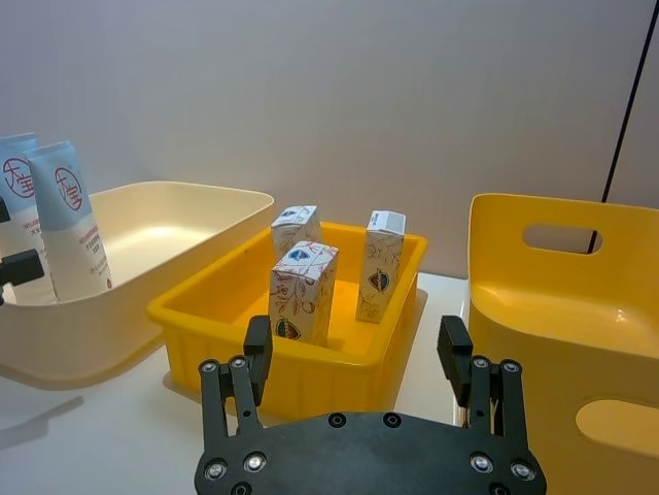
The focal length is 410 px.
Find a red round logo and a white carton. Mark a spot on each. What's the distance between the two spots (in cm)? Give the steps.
Red round logo: pixel (69, 188), depth ≈ 35.6 cm
White carton: pixel (385, 231), depth ≈ 37.1 cm
Offset across the image ≈ 28.5 cm
Depth offset = 37.1 - 35.6 = 1.5 cm
Total distance = sqrt(offset across the image^2 + depth offset^2) = sqrt(28.5^2 + 1.5^2) = 28.5 cm
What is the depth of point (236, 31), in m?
0.510
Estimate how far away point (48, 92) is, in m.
0.664
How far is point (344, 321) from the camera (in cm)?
41.4
